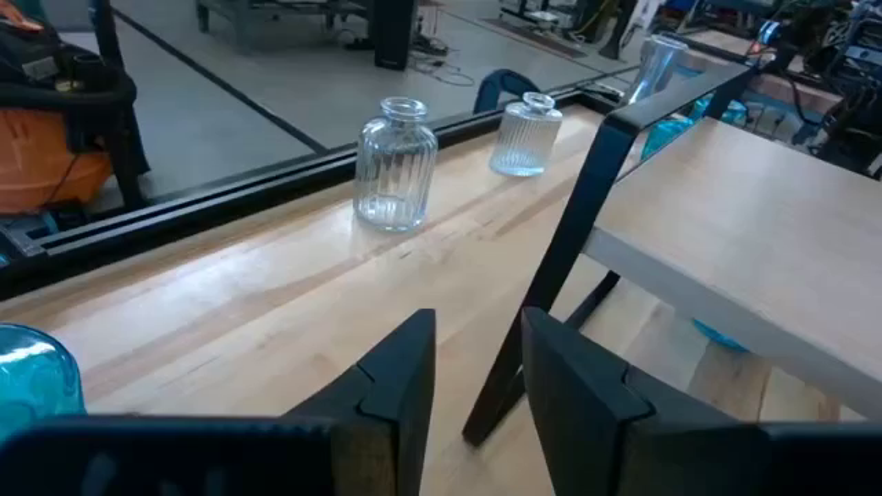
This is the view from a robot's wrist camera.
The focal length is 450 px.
The straight-line distance between the gripper tips and the dark frame rail at (724, 80) is 18 centimetres.
